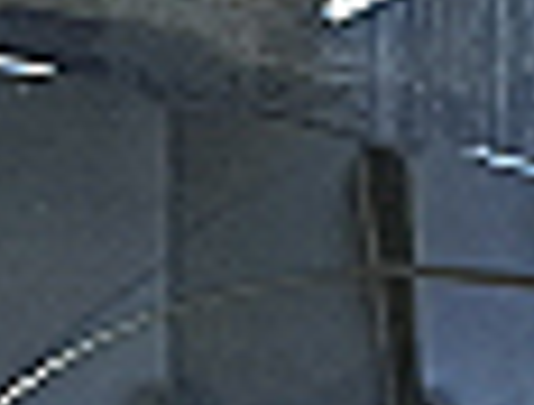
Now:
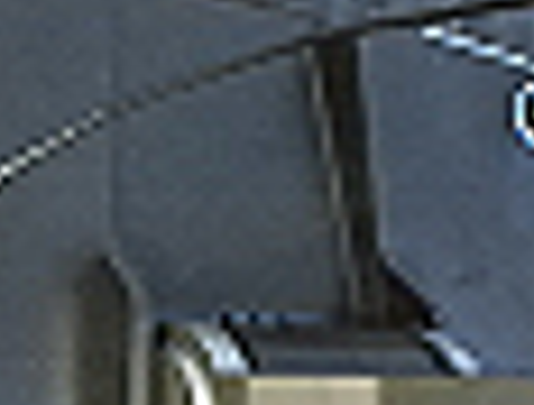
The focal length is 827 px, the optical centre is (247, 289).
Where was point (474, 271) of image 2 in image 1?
[511, 399]
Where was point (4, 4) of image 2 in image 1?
[71, 161]
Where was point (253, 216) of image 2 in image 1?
[299, 349]
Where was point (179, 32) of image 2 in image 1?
[235, 162]
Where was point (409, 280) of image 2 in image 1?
out of view
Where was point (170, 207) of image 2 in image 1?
[220, 346]
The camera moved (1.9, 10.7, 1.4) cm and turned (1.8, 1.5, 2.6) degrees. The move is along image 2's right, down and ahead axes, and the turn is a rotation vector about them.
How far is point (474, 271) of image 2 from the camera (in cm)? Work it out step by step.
Match in image 1: (511, 399)
Lens distortion: small
With the camera's turn undone = (511, 399) rotated by (-1.8, -1.5, -2.6) degrees = (494, 413)
Disparity in y = 413 − 271 = 142 px
Pixels from centre = 413 − 289 = 124 px
Depth = (focal length × move down − pixels from centre × move ahead) ÷ disparity = (827 × 10.7 − 124 × 1.4) ÷ 142 = (8848.9 − 173.6) ÷ 142 = 8675.3 ÷ 142 = 61.1 cm
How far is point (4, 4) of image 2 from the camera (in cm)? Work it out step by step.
Match in image 1: (71, 161)
Lens distortion: small
With the camera's turn undone = (71, 161) rotated by (-1.8, -1.5, -2.6) degrees = (44, 195)
Disparity in y = 195 − 4 = 191 px
Pixels from centre = 195 − 289 = -94 px
Depth = (focal length × move down − pixels from centre × move ahead) ÷ disparity = (827 × 10.7 − (-94) × 1.4) ÷ 191 = (8848.9 − (-131.6)) ÷ 191 = 8980.5 ÷ 191 = 47.0 cm
